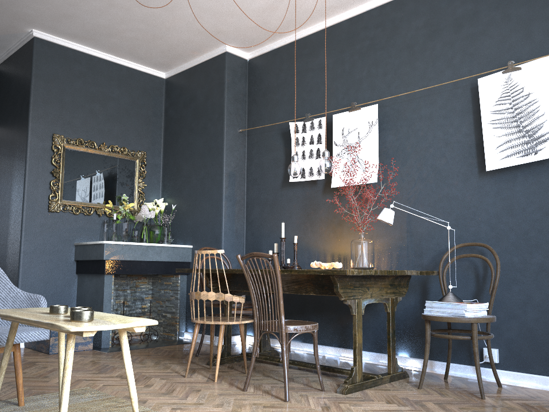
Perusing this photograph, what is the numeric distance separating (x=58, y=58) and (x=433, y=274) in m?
4.10

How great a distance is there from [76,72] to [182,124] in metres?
1.20

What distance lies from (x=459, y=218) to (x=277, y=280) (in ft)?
5.15

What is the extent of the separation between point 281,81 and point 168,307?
2.60m

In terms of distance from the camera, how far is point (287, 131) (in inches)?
194

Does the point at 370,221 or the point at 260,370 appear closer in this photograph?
the point at 260,370

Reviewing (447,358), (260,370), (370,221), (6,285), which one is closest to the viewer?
(6,285)

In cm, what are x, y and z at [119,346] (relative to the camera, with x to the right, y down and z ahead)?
(-144, 130, 469)

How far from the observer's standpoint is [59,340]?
6.80ft

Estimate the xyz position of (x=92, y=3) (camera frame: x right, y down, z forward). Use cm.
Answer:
(-158, -175, 442)

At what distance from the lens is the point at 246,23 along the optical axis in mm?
4751

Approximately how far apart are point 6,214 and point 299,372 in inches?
132

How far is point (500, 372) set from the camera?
10.9 ft

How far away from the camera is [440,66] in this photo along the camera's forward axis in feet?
12.7

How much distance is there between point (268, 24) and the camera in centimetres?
478

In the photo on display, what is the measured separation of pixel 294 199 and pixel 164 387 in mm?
2241

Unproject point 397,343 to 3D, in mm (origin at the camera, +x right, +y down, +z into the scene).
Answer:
(942, 1055, 3899)

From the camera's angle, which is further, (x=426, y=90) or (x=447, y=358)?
(x=426, y=90)

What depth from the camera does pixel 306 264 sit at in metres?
4.61

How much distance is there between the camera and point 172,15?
4621 mm

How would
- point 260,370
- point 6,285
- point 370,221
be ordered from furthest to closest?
1. point 370,221
2. point 260,370
3. point 6,285

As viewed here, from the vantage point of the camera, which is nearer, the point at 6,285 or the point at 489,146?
the point at 6,285

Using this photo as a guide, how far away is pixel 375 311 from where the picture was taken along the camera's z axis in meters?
4.06
